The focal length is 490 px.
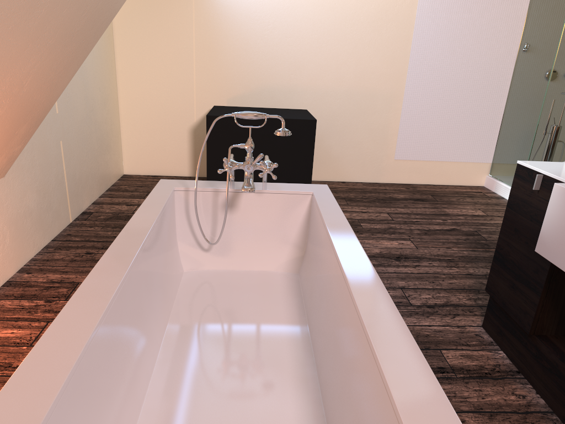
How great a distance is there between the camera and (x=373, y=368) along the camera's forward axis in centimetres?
104

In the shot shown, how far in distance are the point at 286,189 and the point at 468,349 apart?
1126mm

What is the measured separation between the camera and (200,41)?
468cm

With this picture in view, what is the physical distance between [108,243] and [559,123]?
3.74 metres

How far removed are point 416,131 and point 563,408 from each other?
12.1 ft

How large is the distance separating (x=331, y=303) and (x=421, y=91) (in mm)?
3951

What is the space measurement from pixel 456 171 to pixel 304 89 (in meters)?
1.87

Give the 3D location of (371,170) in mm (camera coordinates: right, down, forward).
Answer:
(952, -654, 5222)

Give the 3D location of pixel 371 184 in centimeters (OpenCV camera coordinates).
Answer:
(94, -50, 518)

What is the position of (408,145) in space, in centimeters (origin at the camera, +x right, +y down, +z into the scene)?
(133, -90, 514)

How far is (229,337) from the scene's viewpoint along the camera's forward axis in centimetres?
173

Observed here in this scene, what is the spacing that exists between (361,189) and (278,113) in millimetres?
1279

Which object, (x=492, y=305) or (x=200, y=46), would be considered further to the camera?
(x=200, y=46)

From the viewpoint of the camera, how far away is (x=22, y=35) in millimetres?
1623

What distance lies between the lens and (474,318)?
8.36 ft

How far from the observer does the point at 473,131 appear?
512cm

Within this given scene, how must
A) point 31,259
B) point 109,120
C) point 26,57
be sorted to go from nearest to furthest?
point 26,57
point 31,259
point 109,120

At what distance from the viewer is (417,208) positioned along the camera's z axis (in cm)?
440

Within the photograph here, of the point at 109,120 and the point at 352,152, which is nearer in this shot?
the point at 109,120

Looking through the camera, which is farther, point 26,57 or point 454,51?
point 454,51

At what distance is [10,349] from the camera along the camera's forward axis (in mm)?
2097

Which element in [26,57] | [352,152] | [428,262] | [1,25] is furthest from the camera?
[352,152]

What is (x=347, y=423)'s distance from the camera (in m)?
1.22
